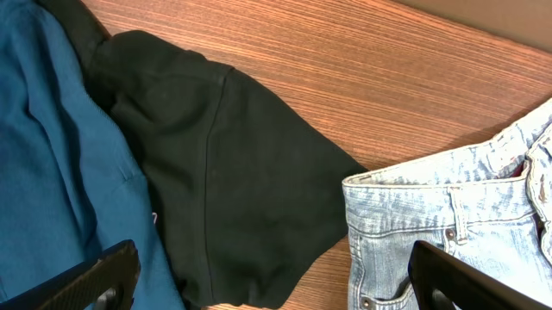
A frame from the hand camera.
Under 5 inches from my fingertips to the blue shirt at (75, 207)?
no
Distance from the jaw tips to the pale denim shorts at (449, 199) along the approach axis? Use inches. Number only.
5.2
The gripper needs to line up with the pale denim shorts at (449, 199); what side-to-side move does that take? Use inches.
right by 6.0
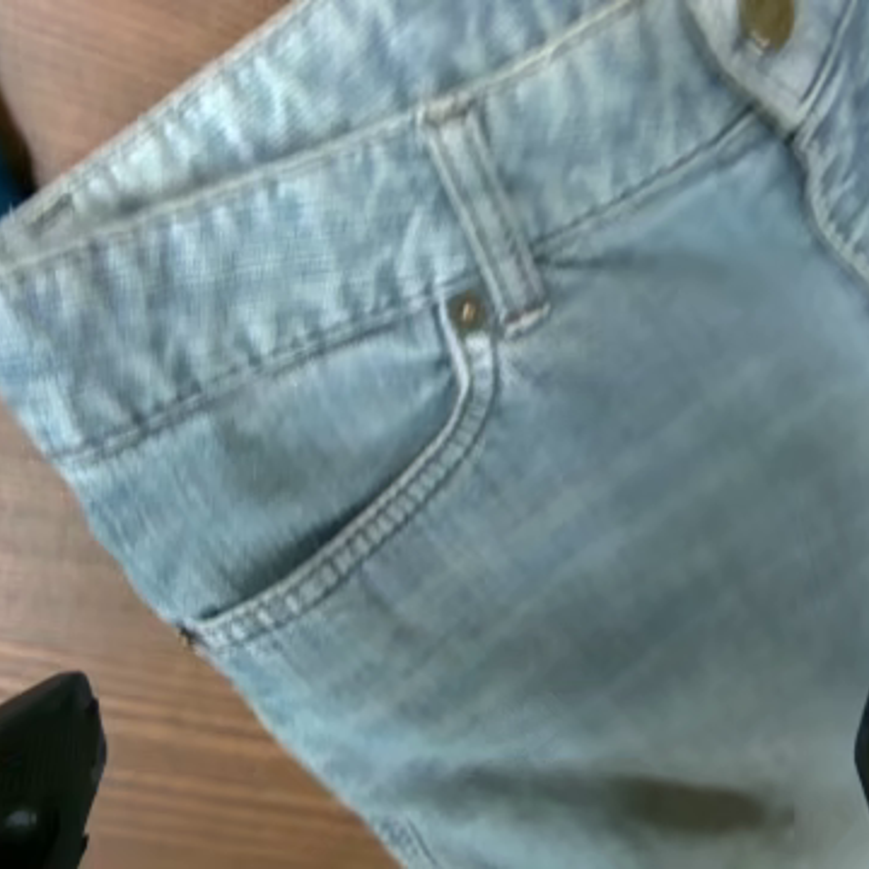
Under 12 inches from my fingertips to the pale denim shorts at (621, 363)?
yes
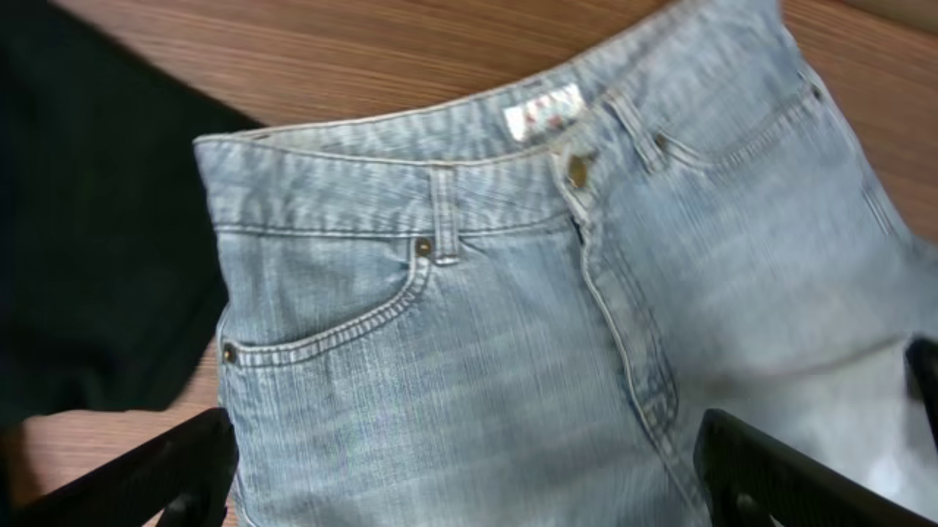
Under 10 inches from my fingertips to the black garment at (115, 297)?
yes
